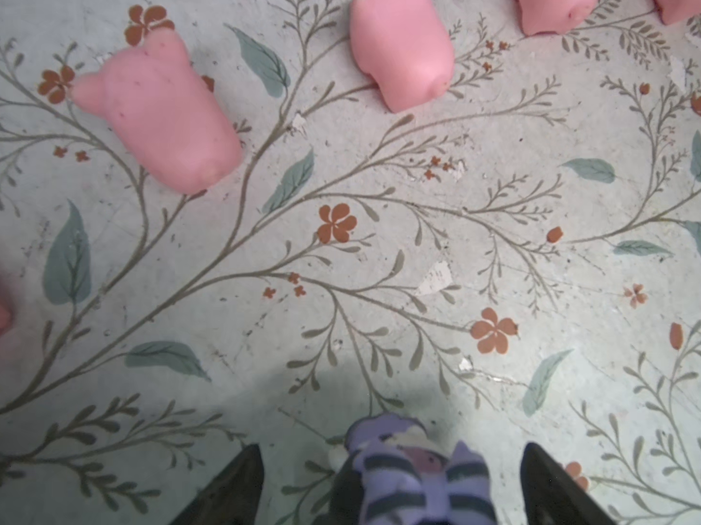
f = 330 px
From the end pink toy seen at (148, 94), the jaws are off to the right as seen in the photo.
Moving the end pink toy over to the lavender striped bow requires a horizontal shift in the frame to the right.
In this shot, the vertical image direction of the lavender striped bow with respect to the end pink toy is down.
